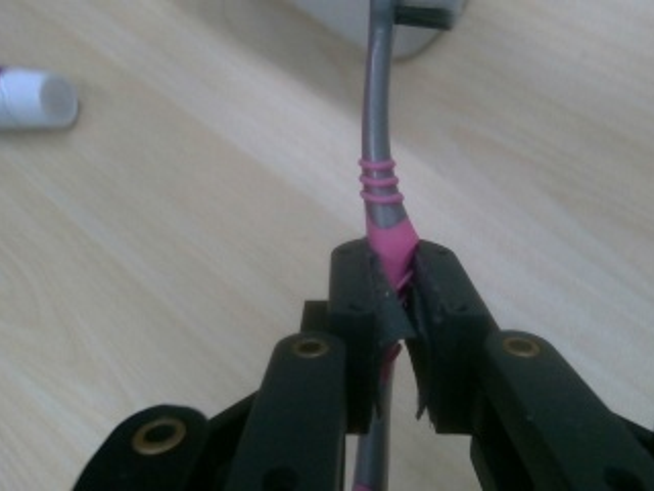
Check which of the toothbrush at (x=379, y=154) and pixel (x=13, y=21) is farther from the camera. Answer in a sentence. -> Of the toothbrush at (x=379, y=154) and pixel (x=13, y=21), the one sitting further away is pixel (x=13, y=21).
Can you see whether pixel (x=92, y=46) or pixel (x=60, y=426) is farther from the camera? Answer in a sentence. -> Between pixel (x=60, y=426) and pixel (x=92, y=46), the one that lies farther from the camera is pixel (x=92, y=46).
What's the distance to pixel (x=491, y=213) from the camera position? Answer in a sentence. -> The depth of pixel (x=491, y=213) is 19.1 cm.
Give me the range from the camera to pixel (x=352, y=346). Answer in a sentence. -> Pixel (x=352, y=346) appears at a camera distance of 7.4 cm.
I'm checking: pixel (x=240, y=256) further than 50 cm from the camera? -> no
Could you work out the distance between the toothbrush at (x=379, y=154) and pixel (x=491, y=213)? Answer in a sentence. -> The vector from the toothbrush at (x=379, y=154) to pixel (x=491, y=213) has a length of 12.0 cm.
